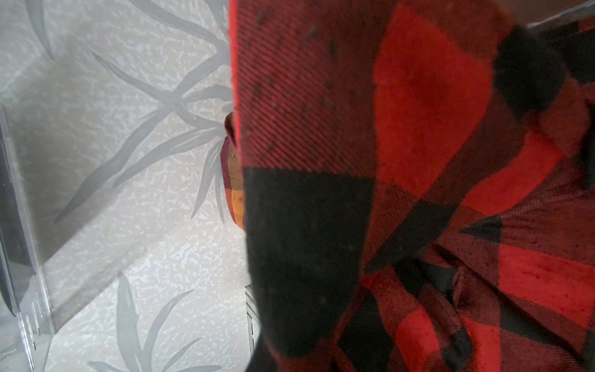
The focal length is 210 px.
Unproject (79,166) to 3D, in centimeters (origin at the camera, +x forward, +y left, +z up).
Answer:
(33.8, 35.2, 2.9)

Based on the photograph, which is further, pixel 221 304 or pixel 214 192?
pixel 221 304

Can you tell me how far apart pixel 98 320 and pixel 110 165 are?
0.265 metres

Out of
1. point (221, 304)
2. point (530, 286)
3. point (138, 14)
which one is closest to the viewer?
point (530, 286)

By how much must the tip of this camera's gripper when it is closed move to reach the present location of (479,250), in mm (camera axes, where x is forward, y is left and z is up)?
(64, -140, 4)

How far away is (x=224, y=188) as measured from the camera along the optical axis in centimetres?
46.5

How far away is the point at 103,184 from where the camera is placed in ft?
1.179

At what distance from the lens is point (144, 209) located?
0.400 m

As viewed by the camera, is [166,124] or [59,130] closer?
[59,130]

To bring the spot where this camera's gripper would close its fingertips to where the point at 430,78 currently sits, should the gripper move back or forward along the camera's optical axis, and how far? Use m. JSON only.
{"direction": "back", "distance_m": 0.042}

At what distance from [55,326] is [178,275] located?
0.182 m

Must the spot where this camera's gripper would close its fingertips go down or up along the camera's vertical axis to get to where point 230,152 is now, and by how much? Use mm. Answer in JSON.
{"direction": "up", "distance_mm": 113}

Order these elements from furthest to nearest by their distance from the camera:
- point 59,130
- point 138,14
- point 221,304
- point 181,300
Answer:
1. point 221,304
2. point 181,300
3. point 138,14
4. point 59,130

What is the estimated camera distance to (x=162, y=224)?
16.63 inches

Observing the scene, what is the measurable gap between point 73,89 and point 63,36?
0.226 ft

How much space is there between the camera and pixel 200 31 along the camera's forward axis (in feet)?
1.375

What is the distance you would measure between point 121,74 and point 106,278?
0.338 metres

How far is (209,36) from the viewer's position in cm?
42.9

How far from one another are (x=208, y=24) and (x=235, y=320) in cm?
65.9

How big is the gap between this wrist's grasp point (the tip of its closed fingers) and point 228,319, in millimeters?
561

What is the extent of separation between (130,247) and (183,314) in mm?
191

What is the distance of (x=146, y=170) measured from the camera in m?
0.395

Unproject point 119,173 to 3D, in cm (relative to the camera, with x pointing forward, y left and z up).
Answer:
(37.1, 31.5, 2.0)

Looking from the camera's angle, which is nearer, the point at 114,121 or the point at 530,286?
the point at 530,286

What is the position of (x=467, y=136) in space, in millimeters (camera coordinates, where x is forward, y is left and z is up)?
(60, -49, 13)

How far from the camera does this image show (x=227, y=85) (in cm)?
46.5

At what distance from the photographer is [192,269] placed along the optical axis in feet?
1.552
